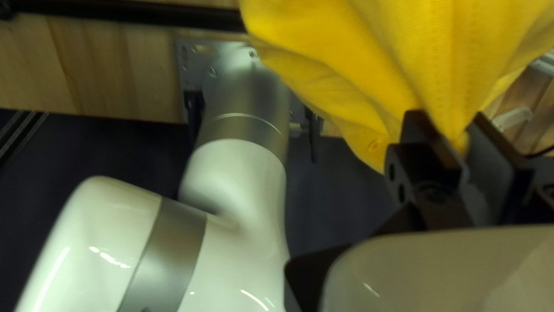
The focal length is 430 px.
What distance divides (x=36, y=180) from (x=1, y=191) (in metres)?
0.057

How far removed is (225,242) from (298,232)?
15.26 inches

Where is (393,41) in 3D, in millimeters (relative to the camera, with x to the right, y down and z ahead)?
(34, -34, 125)

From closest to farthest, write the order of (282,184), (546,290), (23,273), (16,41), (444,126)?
(546,290) < (444,126) < (282,184) < (16,41) < (23,273)

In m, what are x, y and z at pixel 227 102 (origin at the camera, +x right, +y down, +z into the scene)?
(-0.055, -0.059, 0.465)

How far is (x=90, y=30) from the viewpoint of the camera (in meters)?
0.498

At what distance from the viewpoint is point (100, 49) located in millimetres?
516

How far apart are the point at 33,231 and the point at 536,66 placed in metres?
0.774

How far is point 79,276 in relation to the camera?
275mm

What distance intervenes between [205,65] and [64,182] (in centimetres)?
45.3

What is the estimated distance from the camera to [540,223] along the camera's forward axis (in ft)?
0.360

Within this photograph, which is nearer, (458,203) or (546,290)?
(546,290)

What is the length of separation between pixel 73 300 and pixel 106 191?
0.239 feet

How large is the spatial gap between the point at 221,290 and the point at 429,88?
8.71 inches

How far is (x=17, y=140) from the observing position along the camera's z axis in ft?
2.734

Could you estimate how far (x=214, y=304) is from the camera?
299 mm

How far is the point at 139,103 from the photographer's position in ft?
1.869

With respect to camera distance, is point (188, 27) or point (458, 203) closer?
point (458, 203)

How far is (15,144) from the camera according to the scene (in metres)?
0.826

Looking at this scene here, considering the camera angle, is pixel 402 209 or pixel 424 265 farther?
pixel 402 209

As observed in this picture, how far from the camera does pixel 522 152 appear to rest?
0.592 metres

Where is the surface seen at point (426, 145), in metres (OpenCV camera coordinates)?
(0.045, -0.003, 0.130)

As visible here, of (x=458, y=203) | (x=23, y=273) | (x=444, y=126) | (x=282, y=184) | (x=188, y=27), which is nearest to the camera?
(x=458, y=203)
